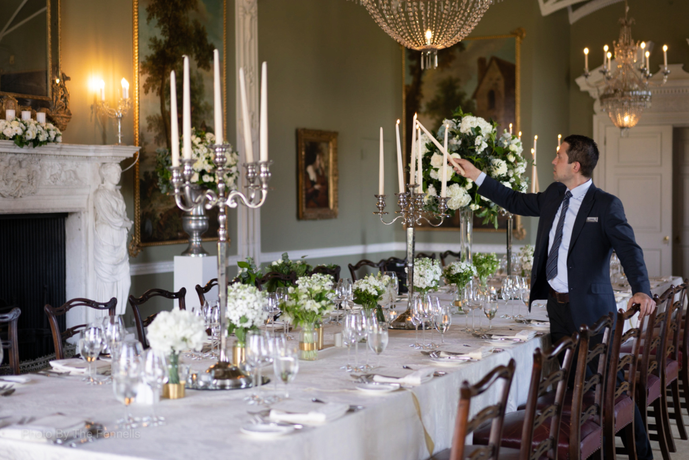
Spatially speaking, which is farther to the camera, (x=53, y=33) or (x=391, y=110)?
(x=391, y=110)

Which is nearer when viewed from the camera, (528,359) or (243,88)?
(243,88)

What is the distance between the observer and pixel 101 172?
6.63 metres

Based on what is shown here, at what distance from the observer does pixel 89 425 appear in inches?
88.1

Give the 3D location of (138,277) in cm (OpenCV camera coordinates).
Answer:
(-210, 49, 728)

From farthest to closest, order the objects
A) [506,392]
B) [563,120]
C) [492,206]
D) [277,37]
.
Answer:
1. [563,120]
2. [277,37]
3. [492,206]
4. [506,392]

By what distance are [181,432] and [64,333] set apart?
161 centimetres

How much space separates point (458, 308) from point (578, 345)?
1.79m

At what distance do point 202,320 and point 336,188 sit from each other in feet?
24.2

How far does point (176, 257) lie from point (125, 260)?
23.0 inches

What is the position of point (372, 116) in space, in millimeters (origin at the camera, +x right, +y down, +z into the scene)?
(418, -1693, 10734)

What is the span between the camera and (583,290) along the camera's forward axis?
3949 mm

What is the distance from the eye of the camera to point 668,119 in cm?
1005

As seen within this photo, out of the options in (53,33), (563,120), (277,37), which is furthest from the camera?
(563,120)

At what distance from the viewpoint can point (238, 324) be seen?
286 centimetres

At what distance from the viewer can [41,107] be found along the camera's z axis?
6250mm

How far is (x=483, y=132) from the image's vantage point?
5.09 m

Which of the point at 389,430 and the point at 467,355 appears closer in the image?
the point at 389,430

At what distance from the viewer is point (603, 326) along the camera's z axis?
10.6ft

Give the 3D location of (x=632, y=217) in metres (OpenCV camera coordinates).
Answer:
(4.17, -0.19, 10.39)

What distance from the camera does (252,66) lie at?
28.0 feet

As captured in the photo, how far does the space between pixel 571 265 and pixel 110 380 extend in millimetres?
2517

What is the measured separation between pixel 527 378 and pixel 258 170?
198 cm
